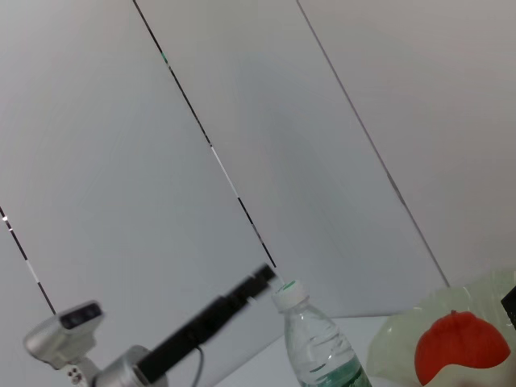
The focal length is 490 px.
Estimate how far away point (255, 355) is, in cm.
95.6
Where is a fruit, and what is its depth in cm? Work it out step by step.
Position in the image: (461, 346)
Edge pixels: (415, 353), (498, 332)
Span in pixels = sqrt((498 - 415)^2 + (353 - 332)^2) = 86 px
True span ≈ 7.9 cm
Depth = focal length * true span / span in pixels = 490 * 7.9 / 86 = 45.0 cm
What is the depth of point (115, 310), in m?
0.877
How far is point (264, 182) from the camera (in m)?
0.908
